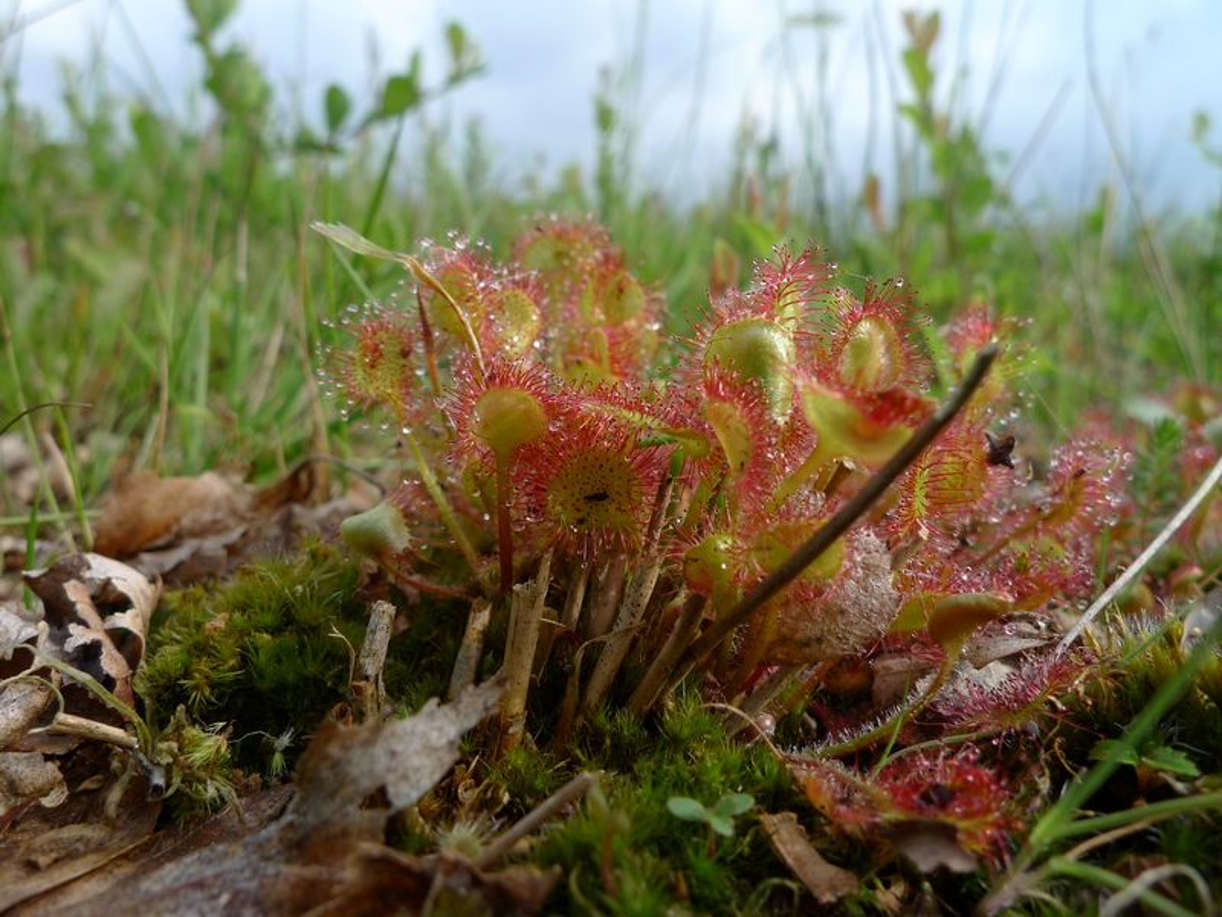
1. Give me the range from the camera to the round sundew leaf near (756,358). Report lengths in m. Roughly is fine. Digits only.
0.11
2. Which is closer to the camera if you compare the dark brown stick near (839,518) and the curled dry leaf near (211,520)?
dark brown stick
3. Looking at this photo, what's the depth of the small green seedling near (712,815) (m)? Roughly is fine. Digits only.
0.10
